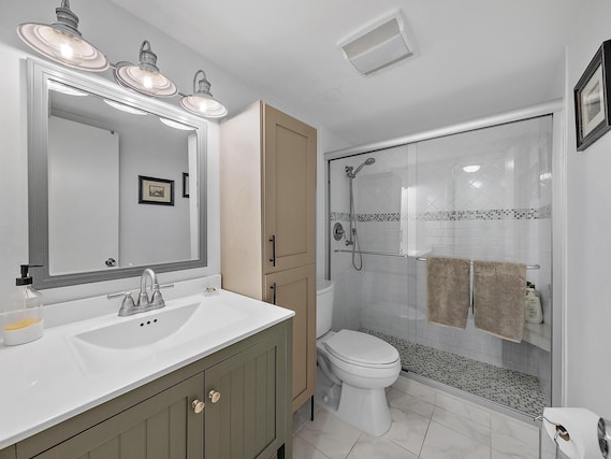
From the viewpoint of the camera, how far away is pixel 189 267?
1.38 m

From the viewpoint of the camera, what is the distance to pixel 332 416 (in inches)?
65.6

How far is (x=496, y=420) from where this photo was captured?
161 centimetres

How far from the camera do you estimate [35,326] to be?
0.85 m

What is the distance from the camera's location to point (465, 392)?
181 centimetres

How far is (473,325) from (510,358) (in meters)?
0.36

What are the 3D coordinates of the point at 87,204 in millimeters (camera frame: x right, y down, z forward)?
(-892, -102, 1045)

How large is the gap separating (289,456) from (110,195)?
140 cm

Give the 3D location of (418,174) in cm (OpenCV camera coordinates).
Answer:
(99, -48, 223)

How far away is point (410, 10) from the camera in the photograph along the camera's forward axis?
113 centimetres

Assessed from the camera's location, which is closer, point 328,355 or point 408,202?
point 328,355

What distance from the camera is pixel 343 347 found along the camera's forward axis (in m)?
1.70

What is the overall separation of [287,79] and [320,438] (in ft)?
7.26

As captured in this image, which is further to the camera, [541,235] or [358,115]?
[358,115]

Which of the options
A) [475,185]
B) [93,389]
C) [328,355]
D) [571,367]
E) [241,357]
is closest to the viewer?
[93,389]

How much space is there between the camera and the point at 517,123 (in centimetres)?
165

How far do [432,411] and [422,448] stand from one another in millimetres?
353

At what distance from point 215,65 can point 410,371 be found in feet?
8.49

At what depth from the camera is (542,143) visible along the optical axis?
1647 mm

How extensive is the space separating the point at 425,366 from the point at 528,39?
226 centimetres

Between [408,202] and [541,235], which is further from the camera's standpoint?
[408,202]

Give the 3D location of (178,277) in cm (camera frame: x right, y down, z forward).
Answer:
(-67, 25, 134)

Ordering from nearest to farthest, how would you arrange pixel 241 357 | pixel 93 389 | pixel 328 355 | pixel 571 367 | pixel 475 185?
1. pixel 93 389
2. pixel 241 357
3. pixel 571 367
4. pixel 328 355
5. pixel 475 185
